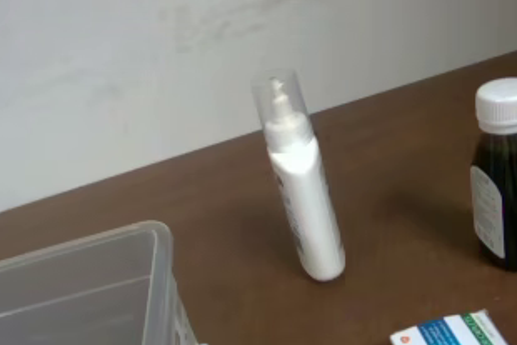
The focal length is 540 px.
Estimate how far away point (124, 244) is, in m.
0.31
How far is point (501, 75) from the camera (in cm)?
56.7
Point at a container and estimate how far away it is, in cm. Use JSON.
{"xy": [62, 324], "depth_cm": 33.7}
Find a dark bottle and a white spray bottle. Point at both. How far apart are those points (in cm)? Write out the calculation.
Dark bottle: at (511, 170), depth ≈ 29.9 cm
White spray bottle: at (281, 104), depth ≈ 33.0 cm
Gap across the image ≈ 13.2 cm
Depth gap = 33.0 - 29.9 = 3.1 cm
Total distance = √(gap across the image² + depth gap²) = √(13.2² + 3.1²) = 13.6 cm
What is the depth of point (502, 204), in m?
0.31
